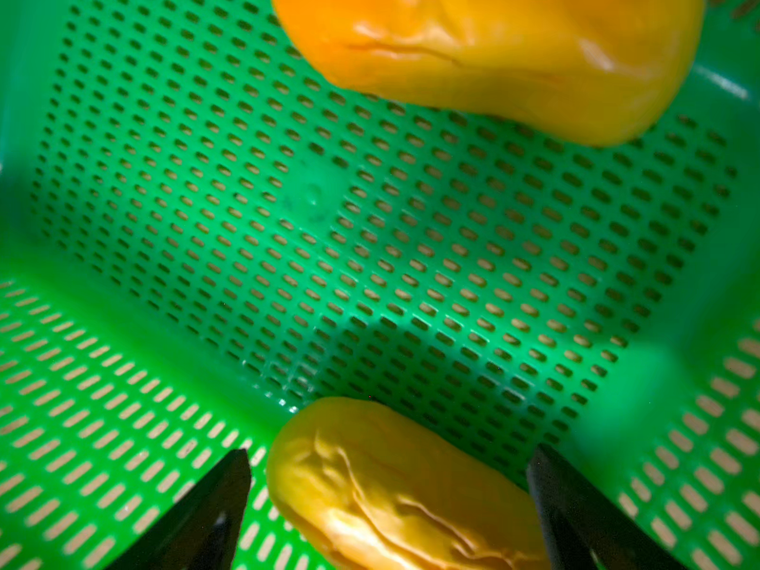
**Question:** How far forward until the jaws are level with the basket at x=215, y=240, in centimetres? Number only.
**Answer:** 7.7

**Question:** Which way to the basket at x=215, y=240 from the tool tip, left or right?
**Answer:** left

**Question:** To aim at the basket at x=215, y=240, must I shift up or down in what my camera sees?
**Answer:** up

